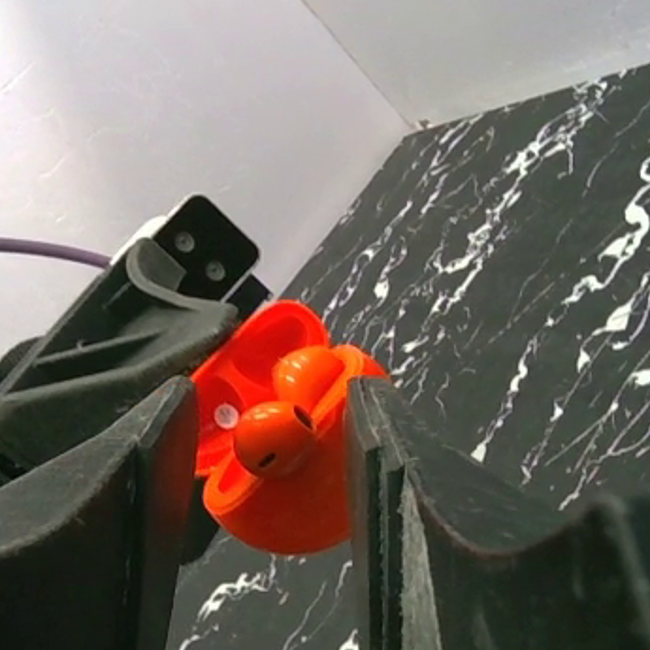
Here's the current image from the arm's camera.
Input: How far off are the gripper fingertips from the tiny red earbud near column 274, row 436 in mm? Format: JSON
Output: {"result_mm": 10}
